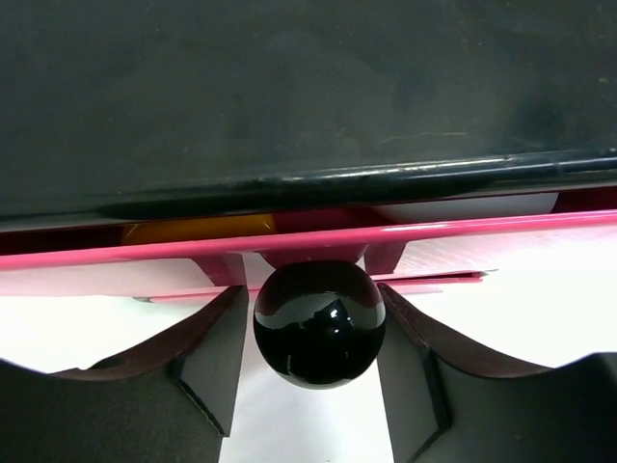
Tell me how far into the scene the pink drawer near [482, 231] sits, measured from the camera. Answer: 78 millimeters
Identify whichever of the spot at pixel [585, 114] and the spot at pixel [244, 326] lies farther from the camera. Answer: the spot at pixel [244, 326]
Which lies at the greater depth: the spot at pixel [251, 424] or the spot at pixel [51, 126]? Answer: the spot at pixel [251, 424]
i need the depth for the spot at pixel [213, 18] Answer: 74 millimeters
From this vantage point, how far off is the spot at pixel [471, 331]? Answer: 235 millimeters
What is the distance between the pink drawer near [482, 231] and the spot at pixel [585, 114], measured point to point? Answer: 27 millimeters
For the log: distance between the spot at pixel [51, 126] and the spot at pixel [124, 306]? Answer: 197 millimeters
